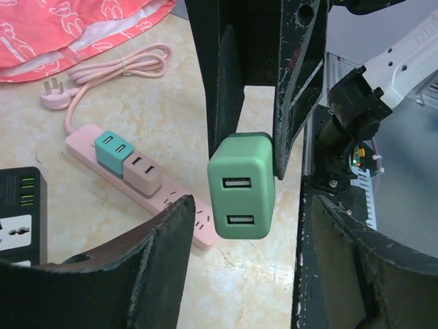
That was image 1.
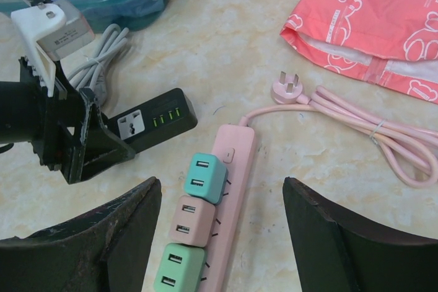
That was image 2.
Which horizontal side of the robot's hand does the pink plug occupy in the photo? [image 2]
right
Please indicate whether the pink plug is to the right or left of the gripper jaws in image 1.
left
